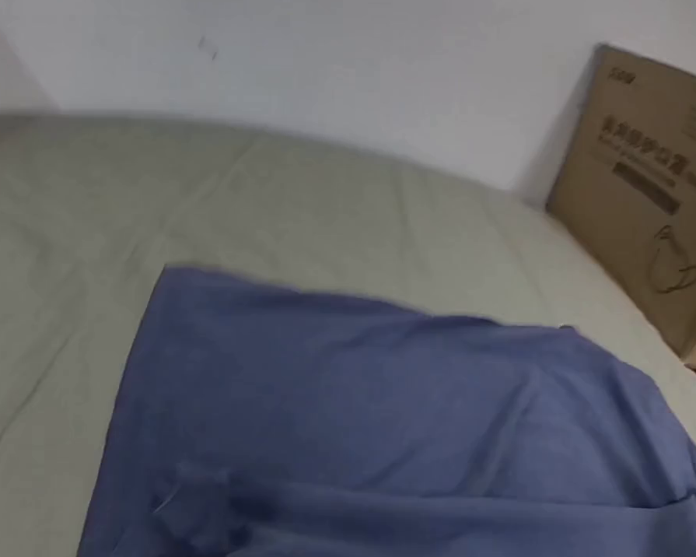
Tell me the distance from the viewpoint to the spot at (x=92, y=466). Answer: In camera coordinates, the spot at (x=92, y=466) has a depth of 19.9cm.
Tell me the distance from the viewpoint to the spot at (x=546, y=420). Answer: In camera coordinates, the spot at (x=546, y=420) has a depth of 38.4cm.
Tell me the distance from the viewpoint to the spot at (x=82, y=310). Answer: In camera coordinates, the spot at (x=82, y=310) has a depth of 30.1cm.
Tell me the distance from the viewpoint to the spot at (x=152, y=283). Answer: In camera coordinates, the spot at (x=152, y=283) has a depth of 36.0cm.
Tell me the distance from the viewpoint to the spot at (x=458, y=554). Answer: In camera coordinates, the spot at (x=458, y=554) has a depth of 23.9cm.
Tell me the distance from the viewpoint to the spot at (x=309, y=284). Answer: In camera coordinates, the spot at (x=309, y=284) has a depth of 43.4cm.
